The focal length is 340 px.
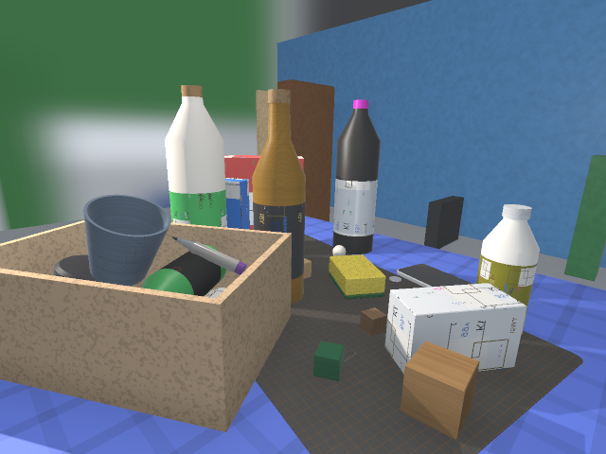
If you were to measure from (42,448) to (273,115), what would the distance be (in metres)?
0.410

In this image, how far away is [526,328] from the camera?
460 mm

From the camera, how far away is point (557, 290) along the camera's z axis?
0.575 meters

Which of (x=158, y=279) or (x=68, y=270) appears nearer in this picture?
(x=158, y=279)

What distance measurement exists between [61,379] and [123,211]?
18.7 cm

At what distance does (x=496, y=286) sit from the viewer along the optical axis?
428 mm

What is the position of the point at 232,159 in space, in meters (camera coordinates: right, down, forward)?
(-0.134, -0.129, 0.655)

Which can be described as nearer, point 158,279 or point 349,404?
point 349,404

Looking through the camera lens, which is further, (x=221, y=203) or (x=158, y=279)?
(x=221, y=203)

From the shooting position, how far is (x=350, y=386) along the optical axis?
34.8 centimetres

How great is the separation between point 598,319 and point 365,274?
33.0 cm

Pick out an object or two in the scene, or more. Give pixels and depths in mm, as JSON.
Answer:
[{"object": "bottle", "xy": [281, 186], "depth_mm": 460}, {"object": "box", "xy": [455, 323], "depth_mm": 350}]

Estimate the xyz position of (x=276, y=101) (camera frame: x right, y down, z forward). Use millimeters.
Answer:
(-34, -165, 453)

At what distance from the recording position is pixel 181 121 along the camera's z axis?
1.656ft

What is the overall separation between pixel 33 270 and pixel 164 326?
25.6 cm

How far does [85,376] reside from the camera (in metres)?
0.316

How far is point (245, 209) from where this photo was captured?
62.1cm

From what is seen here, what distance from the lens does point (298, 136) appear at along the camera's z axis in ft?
8.467
